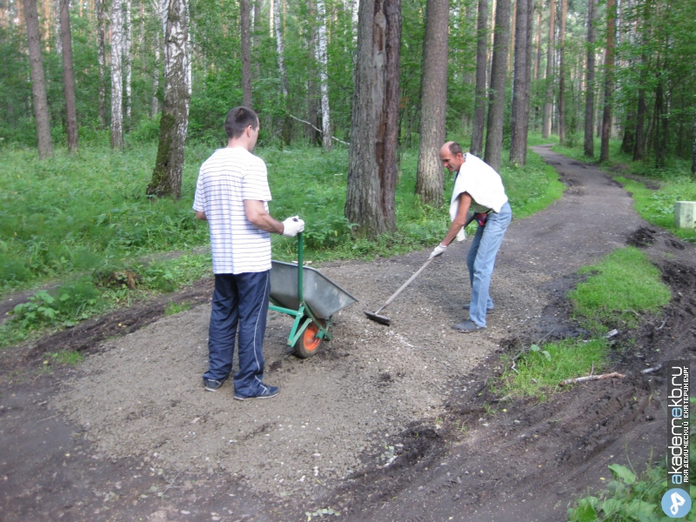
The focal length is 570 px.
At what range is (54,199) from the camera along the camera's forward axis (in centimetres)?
1054

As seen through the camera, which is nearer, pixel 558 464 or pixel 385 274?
pixel 558 464

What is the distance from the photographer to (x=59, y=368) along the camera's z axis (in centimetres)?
502

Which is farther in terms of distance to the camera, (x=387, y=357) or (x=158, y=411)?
(x=387, y=357)

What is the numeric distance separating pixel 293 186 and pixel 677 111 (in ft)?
51.1

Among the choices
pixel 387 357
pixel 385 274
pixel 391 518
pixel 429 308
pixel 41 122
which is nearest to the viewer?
pixel 391 518

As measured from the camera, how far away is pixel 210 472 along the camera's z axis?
3.55 metres

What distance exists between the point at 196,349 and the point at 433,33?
30.8 feet

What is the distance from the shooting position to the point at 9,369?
5.07 m

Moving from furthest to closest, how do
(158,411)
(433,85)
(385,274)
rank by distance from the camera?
(433,85), (385,274), (158,411)

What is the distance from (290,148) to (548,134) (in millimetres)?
34604

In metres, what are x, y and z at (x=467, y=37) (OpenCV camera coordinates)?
(3.48, -6.49, 16.48)

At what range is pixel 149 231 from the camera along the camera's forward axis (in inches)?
366

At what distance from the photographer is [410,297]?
6.73 m

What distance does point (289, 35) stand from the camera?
32.3 meters

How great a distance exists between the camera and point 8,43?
29609 millimetres

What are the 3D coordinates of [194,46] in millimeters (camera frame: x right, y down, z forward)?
(-7597, -10610, 28047)

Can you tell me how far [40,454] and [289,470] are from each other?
1646mm

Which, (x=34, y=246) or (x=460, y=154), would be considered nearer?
(x=460, y=154)

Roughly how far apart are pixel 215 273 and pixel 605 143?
87.3 feet

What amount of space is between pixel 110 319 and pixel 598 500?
5.07 meters

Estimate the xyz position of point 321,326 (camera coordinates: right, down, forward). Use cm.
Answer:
(-23, 57, 495)

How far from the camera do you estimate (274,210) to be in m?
10.6
